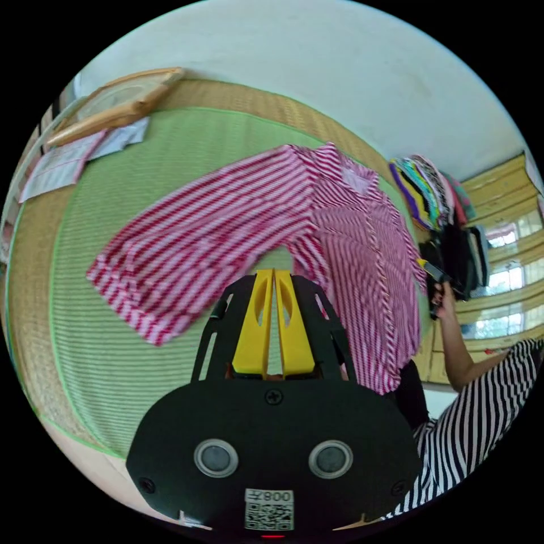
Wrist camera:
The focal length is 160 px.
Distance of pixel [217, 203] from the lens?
22.4 cm.

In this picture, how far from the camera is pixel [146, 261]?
17.0 cm.

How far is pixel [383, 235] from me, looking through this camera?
41.1 cm.

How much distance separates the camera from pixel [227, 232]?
22.2 cm.

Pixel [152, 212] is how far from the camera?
18.1 cm.

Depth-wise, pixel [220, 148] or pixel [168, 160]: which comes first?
Pixel [168, 160].

